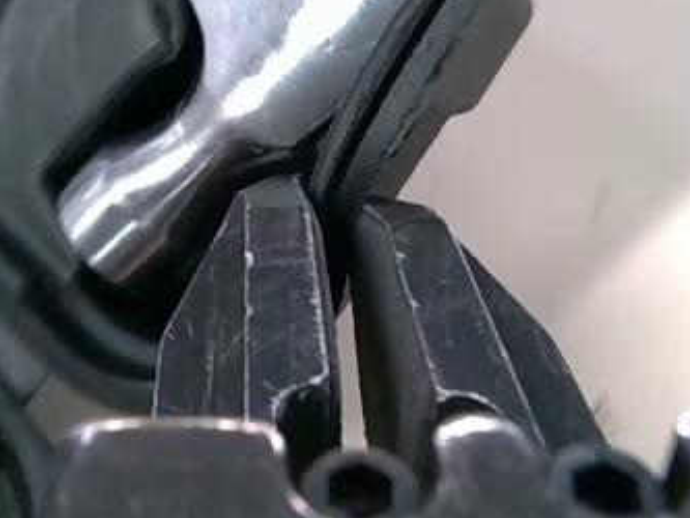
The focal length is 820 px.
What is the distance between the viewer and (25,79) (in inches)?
5.06

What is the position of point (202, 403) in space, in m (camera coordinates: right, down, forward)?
(-0.011, 0.011, 0.065)

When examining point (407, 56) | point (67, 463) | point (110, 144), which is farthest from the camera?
point (110, 144)

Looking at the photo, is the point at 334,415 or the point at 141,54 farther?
the point at 141,54

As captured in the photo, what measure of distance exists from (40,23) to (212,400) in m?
0.088

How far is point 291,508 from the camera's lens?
0.050 m

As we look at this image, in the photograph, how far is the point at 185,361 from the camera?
0.069 m

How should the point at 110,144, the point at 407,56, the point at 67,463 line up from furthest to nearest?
the point at 110,144 → the point at 407,56 → the point at 67,463

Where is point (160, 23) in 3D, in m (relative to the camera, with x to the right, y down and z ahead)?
(-0.027, -0.034, 0.114)

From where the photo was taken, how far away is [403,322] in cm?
7.4

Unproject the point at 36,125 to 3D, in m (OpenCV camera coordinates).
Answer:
(-0.050, -0.022, 0.128)

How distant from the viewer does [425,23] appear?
0.095 metres

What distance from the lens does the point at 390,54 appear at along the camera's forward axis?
97 mm

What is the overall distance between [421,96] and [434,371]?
0.041 m

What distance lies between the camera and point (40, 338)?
0.120 metres

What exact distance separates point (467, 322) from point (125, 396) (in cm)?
6.3

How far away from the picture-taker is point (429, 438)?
0.209ft

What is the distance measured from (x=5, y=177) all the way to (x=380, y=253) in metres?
0.071

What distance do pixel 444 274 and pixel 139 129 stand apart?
61mm

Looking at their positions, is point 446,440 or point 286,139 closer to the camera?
point 446,440

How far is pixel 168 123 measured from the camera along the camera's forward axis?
11.3cm

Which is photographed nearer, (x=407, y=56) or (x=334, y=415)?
(x=334, y=415)
